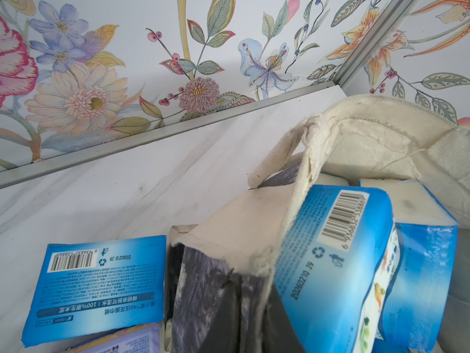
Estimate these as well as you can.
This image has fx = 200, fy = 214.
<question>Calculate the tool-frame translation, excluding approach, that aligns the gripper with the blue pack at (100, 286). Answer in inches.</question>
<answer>It's 6.8 inches to the left and 4.9 inches down.</answer>
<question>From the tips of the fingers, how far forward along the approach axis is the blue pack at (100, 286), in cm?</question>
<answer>It's 8.5 centimetres.</answer>
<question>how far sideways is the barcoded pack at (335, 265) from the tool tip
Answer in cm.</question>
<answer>Roughly 4.6 centimetres to the right.</answer>
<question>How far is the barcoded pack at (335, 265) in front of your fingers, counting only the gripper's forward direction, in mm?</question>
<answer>Close to 14 millimetres.</answer>
